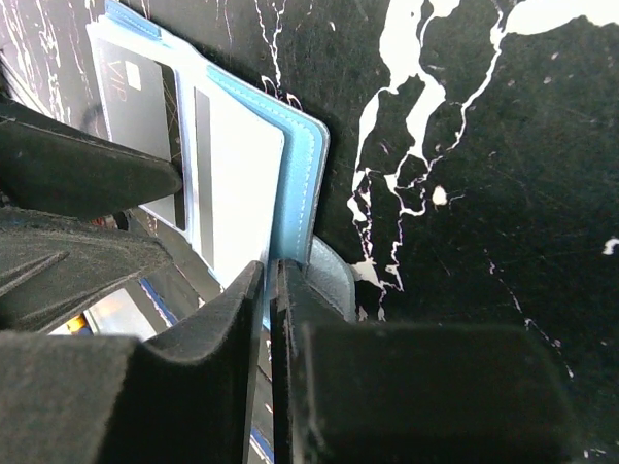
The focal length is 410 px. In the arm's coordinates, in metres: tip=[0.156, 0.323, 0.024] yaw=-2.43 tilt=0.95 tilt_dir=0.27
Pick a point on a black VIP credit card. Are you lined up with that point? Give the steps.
Black VIP credit card: pixel (139, 87)
Going straight down, the gripper lands at: (269, 265)
Error right in the image ≈ -0.087 m
Error up in the image ≈ 0.050 m
Image right, in the arm's axes = (cos(yaw), sin(yaw)) = (cos(-2.43), sin(-2.43)) = (-0.757, -0.653)
Image up, in the arm's axes = (-sin(yaw), cos(yaw)) = (0.653, -0.757)
Move = error right · image right + error up · image up = -0.087 · (-0.757, -0.653) + 0.050 · (0.653, -0.757) = (0.099, 0.019) m
Goal = tip + move = (0.156, 0.323) + (0.099, 0.019) = (0.255, 0.342) m
Length of the move = √(0.099² + 0.019²) = 0.101 m
Lined up (within 0.02 m)? 0.101 ≥ 0.02, so no
